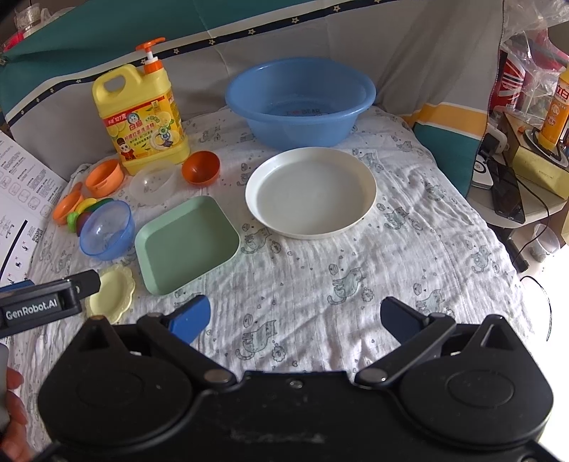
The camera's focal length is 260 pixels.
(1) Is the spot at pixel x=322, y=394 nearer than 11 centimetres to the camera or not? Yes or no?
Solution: yes
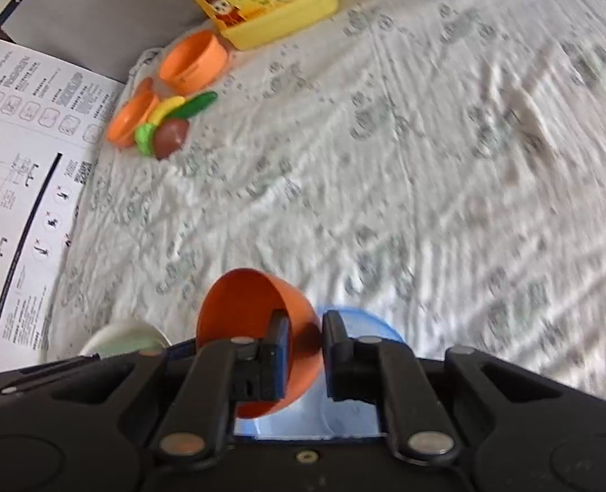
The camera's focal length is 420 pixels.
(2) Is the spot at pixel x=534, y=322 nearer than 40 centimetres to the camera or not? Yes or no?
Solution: yes
